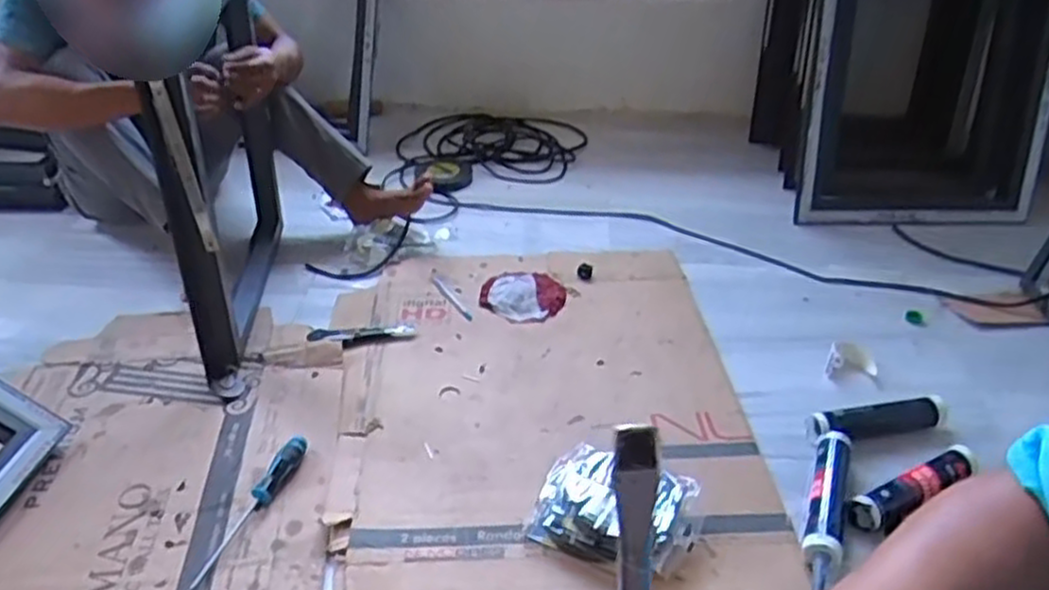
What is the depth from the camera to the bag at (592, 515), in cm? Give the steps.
Edge pixels: (541, 487), (696, 537)
True size across the view ≈ 21.9 cm
Size in the image = sqrt((696 - 541)^2 + (537 - 487)^2) = 163 px
Focal length ≈ 750 px
Depth = focal length * true size / size in the image = 750 * 21.9 / 163 = 100.8 cm
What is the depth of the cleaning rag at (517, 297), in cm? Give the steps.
Edge pixels: (478, 297), (566, 297)
True size across the view ≈ 17.0 cm
Size in the image = 566 - 478 = 88 px
Depth = focal length * true size / size in the image = 750 * 17.0 / 88 = 144.9 cm
